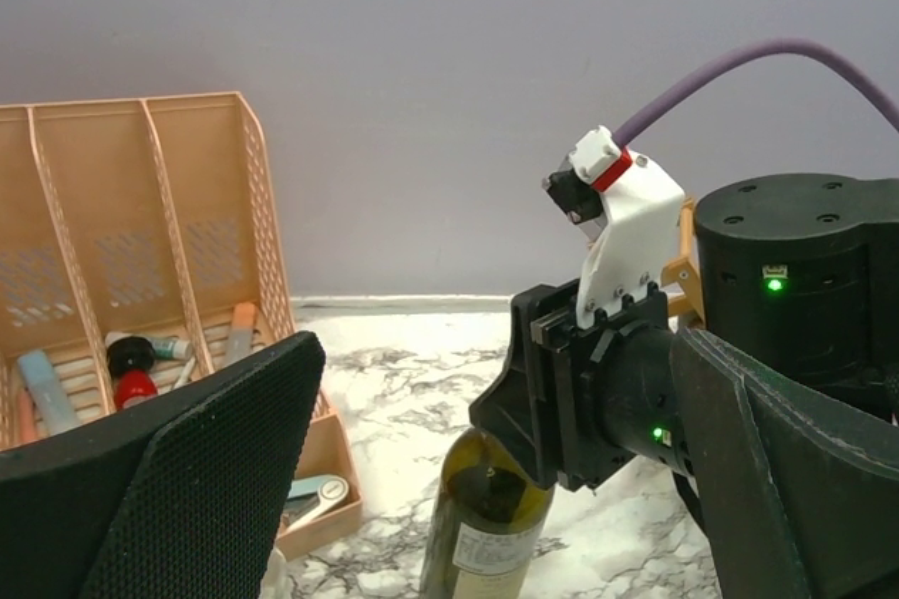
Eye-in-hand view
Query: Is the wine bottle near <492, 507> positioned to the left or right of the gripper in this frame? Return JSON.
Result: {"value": "left"}
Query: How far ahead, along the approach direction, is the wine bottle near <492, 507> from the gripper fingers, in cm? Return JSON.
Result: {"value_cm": 4.3}
